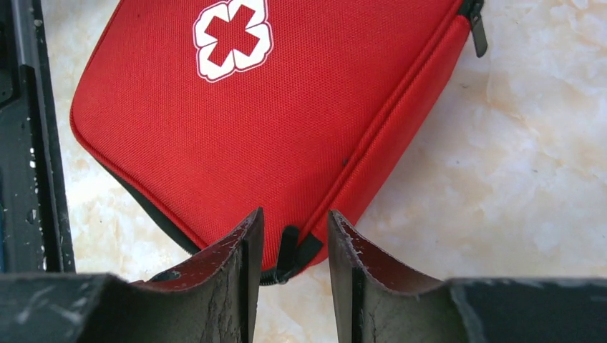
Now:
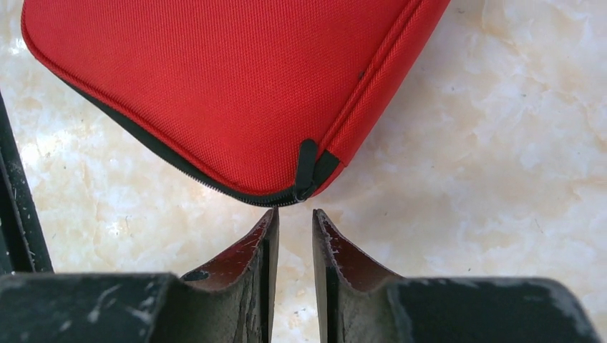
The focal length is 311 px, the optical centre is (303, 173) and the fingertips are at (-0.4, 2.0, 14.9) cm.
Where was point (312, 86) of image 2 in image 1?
[298, 173]
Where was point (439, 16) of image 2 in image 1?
[435, 96]
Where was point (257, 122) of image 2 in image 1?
[246, 204]
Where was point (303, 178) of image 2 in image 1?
[285, 261]
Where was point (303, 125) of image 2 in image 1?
[288, 210]
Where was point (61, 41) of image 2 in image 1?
[95, 127]
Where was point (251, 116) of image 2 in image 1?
[241, 199]
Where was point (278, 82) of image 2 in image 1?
[267, 169]
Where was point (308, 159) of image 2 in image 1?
[289, 244]
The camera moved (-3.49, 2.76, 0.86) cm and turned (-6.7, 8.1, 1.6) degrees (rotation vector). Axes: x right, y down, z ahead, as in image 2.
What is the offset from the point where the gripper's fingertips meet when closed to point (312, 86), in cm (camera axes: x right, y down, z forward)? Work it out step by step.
Same point in image 1: (298, 173)
Lens distortion: small
With the camera's turn undone = (298, 173) rotated by (6.7, -8.1, -1.6) degrees = (253, 137)
Disparity in x = 253 - 312 = -59 px
Pixels from centre = 253 - 303 = -50 px
Depth = (focal length * move right - pixels from centre * move ahead) / disparity = (311 * (-3.49) - (-50) * 0.86) / (-59) = (-1085.39 - (-43)) / (-59) = -1042.39 / (-59) = 17.7 cm
Right of the camera = (x - centre x) * depth / focal length = (312 - 303) * 17.7 / 311 = 0.5 cm
Down from the camera = (y - centre y) * depth / focal length = (86 - 173) * 17.7 / 311 = -5.0 cm
Offset = (right, down, depth) - fingertips = (0.5, -5.0, 17.7) - (-0.4, 2.0, 14.9) = (0.9, -7.0, 2.8) cm
Between the fingers? no
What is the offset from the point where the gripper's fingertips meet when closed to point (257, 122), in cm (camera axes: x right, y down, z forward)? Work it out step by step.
Same point in image 1: (246, 204)
Lens distortion: small
With the camera's turn undone = (246, 204) rotated by (6.7, -8.1, -1.6) degrees = (200, 170)
Disparity in x = 200 - 257 = -57 px
Pixels from centre = 200 - 303 = -103 px
Depth = (focal length * move right - pixels from centre * move ahead) / disparity = (311 * (-3.49) - (-103) * 0.86) / (-57) = (-1085.39 - (-88.58)) / (-57) = -996.81 / (-57) = 17.5 cm
Right of the camera = (x - centre x) * depth / focal length = (257 - 303) * 17.5 / 311 = -2.6 cm
Down from the camera = (y - centre y) * depth / focal length = (122 - 173) * 17.5 / 311 = -2.9 cm
Offset = (right, down, depth) - fingertips = (-2.6, -2.9, 17.5) - (-0.4, 2.0, 14.9) = (-2.2, -4.9, 2.6) cm
Between the fingers? no
